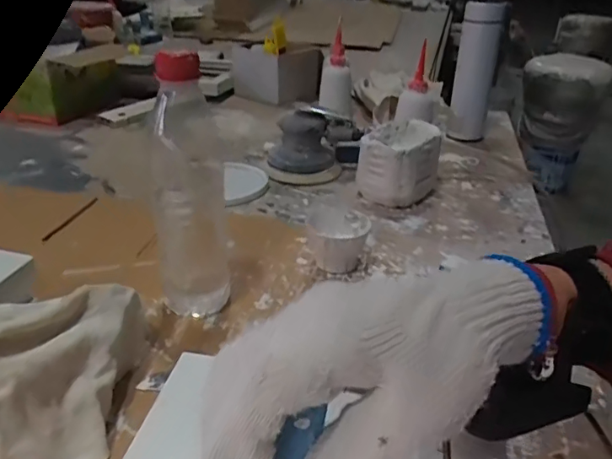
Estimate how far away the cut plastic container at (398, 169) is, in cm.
68.3
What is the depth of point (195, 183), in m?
0.400
